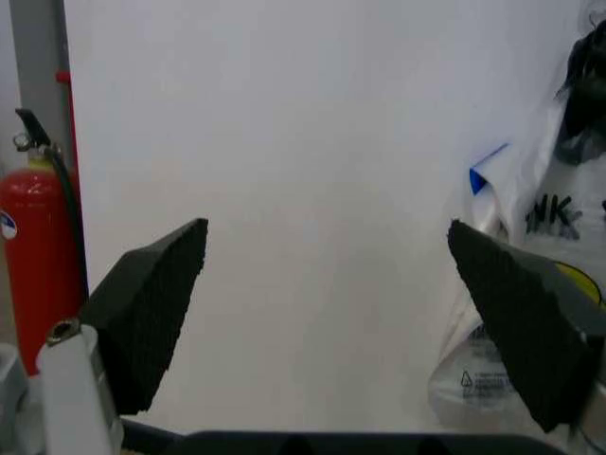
1. I'd like the distance from the camera to point x=420, y=330. Reply in plain English.
About 49.4 centimeters from the camera.
2. I'd like the distance from the camera to point x=533, y=234. Reply in plain English.
About 43.6 centimeters from the camera.
3. I'd like the distance from the camera to point x=392, y=285. Reply in plain English.
About 49.1 centimeters from the camera.
4. I'd like the distance from the camera to point x=146, y=60. Reply in plain English.
About 49.7 centimeters from the camera.
5. I'd like the distance from the camera to point x=272, y=396. Reply in plain English.
About 55.9 centimeters from the camera.
